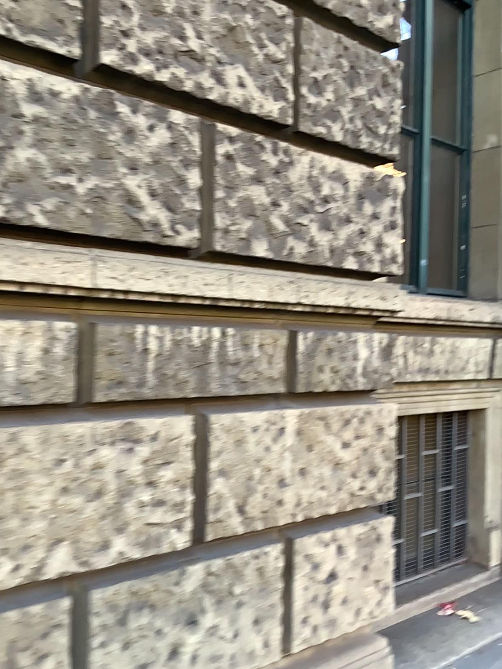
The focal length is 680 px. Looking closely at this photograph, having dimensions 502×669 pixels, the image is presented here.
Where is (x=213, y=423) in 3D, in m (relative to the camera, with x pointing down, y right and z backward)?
(0.31, -0.13, -2.39)

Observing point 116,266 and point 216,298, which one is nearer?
point 116,266

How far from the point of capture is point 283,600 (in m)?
2.65

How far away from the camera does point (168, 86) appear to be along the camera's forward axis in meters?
2.26

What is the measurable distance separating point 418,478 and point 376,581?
3.93 ft

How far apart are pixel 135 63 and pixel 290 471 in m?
1.57

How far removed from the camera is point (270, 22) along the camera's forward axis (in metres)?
2.59

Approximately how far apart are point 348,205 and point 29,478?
66.8 inches

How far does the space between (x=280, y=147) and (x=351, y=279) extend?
629 mm

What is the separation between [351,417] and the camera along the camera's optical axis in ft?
9.44

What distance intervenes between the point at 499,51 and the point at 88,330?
3697 mm

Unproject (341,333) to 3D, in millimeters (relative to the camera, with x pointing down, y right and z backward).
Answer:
(-3, 384, -2903)

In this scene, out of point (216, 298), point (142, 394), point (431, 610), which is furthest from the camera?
point (431, 610)

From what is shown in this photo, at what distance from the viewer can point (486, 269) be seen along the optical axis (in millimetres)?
4480

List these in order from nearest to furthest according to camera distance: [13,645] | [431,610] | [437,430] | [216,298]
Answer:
[13,645]
[216,298]
[431,610]
[437,430]

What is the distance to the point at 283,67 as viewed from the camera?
2.63 metres

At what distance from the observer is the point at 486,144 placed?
4.49 meters

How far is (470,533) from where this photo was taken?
4431 millimetres

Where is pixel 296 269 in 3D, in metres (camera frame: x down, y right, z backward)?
(-0.25, 0.18, -2.66)

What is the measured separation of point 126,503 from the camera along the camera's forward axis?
2.15 meters

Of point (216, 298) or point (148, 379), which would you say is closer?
point (148, 379)

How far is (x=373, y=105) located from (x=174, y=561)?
204cm

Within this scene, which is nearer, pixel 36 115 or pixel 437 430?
pixel 36 115
